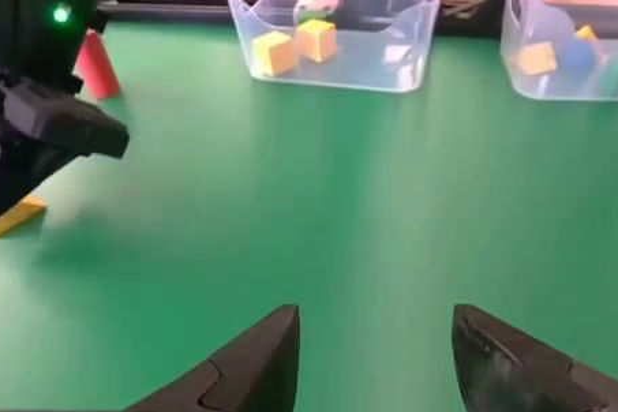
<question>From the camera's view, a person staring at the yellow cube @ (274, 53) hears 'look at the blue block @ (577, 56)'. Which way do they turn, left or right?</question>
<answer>right</answer>
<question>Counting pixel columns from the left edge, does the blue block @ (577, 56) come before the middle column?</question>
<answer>no</answer>
